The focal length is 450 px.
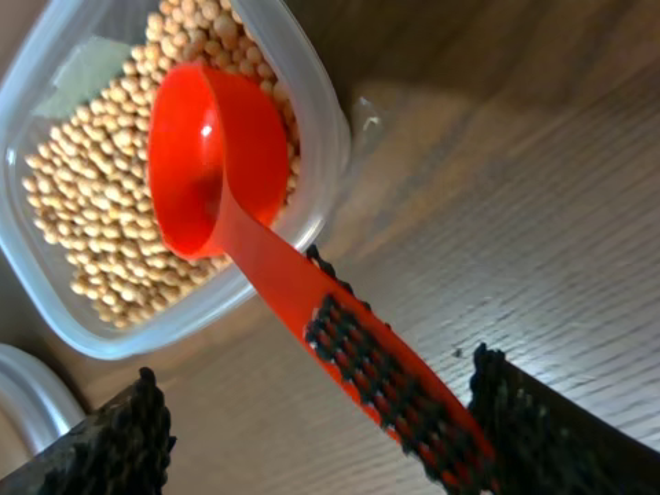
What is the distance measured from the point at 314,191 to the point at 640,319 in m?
0.132

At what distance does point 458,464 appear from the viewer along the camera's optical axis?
0.075 meters

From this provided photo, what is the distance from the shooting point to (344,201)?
20.2 cm

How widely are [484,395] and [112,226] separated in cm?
16.6

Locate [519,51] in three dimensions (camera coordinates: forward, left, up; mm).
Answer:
(164, -68, 71)

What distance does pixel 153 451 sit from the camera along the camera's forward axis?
0.092 meters

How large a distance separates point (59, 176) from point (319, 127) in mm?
133

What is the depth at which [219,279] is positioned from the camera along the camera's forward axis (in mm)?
153

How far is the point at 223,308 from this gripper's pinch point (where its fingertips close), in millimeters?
70

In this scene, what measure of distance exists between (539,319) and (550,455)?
0.421 feet

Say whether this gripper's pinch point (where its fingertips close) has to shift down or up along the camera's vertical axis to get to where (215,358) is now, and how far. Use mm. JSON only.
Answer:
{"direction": "down", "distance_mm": 30}

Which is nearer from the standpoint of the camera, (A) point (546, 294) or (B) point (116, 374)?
(A) point (546, 294)

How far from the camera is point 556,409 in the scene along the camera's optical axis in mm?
69

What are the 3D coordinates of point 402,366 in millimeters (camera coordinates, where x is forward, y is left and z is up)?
(76, -12, -20)

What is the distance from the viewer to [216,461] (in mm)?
275

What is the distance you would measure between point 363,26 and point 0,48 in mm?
234

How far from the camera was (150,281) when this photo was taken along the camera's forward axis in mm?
186

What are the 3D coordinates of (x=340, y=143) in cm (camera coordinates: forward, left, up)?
(12.9, -0.3, 3.0)

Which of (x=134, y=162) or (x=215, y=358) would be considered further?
(x=215, y=358)

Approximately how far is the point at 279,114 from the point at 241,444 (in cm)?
20.5

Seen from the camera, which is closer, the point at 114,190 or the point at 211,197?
the point at 211,197

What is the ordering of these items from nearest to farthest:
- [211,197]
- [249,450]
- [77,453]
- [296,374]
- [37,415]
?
[77,453] → [211,197] → [296,374] → [249,450] → [37,415]

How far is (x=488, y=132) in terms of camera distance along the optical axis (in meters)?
0.174

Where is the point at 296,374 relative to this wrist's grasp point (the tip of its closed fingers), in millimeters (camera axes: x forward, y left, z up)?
(141, 12, -33)

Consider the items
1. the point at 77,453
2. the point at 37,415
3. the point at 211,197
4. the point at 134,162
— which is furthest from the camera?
the point at 37,415

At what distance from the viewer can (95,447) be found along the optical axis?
0.069m

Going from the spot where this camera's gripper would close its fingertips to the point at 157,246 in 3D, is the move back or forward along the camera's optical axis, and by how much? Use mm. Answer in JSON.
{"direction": "forward", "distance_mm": 89}
